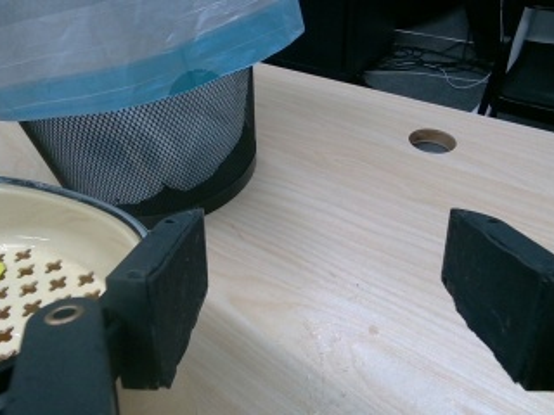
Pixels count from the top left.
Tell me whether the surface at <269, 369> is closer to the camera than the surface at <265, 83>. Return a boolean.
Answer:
True
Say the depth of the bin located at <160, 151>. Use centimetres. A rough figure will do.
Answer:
~30 cm.
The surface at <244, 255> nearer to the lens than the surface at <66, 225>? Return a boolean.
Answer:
False
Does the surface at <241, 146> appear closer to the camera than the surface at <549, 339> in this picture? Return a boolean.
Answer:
False
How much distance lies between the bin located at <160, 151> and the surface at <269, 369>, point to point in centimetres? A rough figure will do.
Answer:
~18 cm.
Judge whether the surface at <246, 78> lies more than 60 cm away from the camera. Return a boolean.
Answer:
False
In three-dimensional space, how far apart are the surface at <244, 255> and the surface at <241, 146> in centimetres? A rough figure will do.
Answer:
~11 cm.
